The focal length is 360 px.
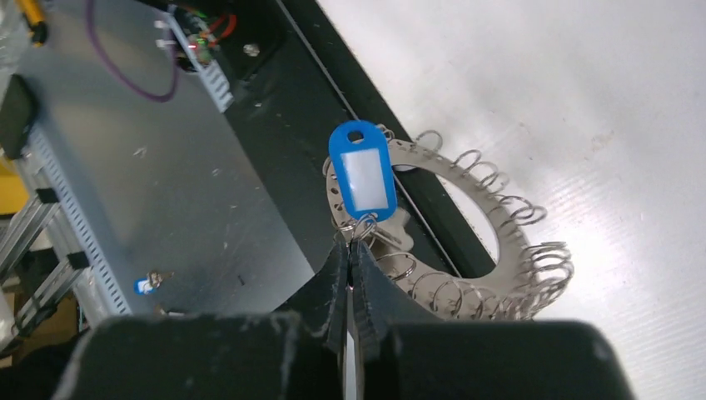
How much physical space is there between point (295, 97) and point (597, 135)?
271 millimetres

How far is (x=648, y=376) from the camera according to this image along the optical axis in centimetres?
26.8

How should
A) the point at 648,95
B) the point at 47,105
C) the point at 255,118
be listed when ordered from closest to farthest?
the point at 648,95
the point at 255,118
the point at 47,105

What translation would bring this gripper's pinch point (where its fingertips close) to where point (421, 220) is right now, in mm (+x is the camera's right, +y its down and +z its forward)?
(64, -2, 182)

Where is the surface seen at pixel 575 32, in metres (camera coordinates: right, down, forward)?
(0.163, -0.125, 0.262)

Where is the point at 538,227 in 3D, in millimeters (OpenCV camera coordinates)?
(149, 20, 288)

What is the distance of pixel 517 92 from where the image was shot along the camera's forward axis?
0.283 metres

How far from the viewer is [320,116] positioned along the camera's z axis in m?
0.363

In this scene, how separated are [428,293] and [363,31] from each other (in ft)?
0.873

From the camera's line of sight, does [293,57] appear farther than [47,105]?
No

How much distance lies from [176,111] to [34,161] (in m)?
0.368

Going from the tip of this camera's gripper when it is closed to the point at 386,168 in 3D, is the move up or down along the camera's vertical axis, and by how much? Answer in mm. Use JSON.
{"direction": "up", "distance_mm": 31}

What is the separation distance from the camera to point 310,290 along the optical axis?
0.092 m

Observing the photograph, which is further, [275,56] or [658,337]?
[275,56]

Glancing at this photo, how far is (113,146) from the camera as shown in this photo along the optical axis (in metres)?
0.514

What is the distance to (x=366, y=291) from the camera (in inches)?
3.53

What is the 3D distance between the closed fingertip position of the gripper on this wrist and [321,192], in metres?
0.226

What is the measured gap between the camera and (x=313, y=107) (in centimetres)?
36.5

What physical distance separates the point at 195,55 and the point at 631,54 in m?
0.428

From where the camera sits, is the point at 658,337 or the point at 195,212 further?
the point at 195,212

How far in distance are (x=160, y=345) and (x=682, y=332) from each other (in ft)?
1.142

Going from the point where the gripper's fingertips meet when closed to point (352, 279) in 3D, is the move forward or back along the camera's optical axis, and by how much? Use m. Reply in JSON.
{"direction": "back", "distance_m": 0.046}

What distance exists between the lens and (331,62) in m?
0.353

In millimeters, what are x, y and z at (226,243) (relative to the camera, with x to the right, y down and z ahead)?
(-156, 50, 440)

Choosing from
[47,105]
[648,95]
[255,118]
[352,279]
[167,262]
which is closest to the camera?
[352,279]

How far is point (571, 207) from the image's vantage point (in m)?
0.276
